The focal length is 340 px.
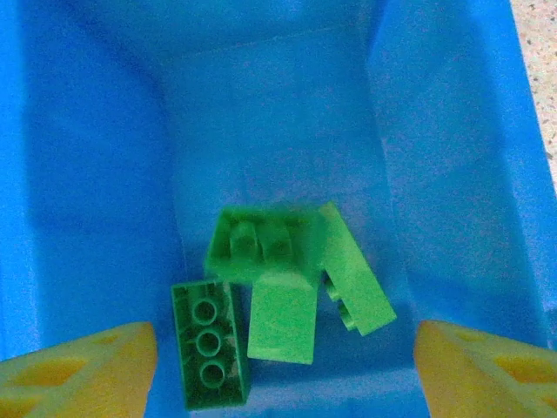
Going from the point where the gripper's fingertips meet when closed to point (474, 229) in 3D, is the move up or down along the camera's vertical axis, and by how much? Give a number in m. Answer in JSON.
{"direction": "up", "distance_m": 0.029}

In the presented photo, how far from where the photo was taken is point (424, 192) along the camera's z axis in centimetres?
15.3

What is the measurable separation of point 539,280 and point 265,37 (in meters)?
0.188

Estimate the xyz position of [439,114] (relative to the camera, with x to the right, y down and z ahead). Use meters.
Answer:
(0.062, -0.038, 0.130)

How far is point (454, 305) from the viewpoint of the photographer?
140 mm

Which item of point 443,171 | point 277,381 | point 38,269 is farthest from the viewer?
point 277,381

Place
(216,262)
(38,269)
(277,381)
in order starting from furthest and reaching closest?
1. (277,381)
2. (216,262)
3. (38,269)

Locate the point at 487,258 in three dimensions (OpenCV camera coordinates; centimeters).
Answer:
(6.9, 1.5, 11.2)

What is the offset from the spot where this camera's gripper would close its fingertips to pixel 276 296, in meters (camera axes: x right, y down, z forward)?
(-0.003, 0.006, 0.072)

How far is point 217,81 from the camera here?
208 millimetres

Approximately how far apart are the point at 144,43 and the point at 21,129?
0.356 feet

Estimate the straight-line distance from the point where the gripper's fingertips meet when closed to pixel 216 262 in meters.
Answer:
0.068

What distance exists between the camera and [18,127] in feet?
0.334

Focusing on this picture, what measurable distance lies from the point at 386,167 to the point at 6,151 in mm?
172

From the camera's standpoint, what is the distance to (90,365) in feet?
0.218

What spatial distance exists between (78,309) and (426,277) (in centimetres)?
14.8

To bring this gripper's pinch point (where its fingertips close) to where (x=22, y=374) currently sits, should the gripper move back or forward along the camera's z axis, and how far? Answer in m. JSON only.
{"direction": "back", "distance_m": 0.027}

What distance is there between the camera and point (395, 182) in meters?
0.187

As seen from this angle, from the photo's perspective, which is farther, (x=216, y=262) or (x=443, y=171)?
(x=216, y=262)

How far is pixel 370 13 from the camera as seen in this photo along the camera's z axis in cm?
18.6

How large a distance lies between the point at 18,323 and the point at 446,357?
0.370ft

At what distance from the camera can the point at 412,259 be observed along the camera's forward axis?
17.8cm

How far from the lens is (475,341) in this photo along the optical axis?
0.076m

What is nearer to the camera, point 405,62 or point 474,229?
point 474,229

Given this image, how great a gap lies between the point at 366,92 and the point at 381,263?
100mm

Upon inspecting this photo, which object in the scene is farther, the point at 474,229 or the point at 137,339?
the point at 474,229

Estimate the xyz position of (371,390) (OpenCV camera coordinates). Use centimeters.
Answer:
(5.0, 9.8, 18.6)
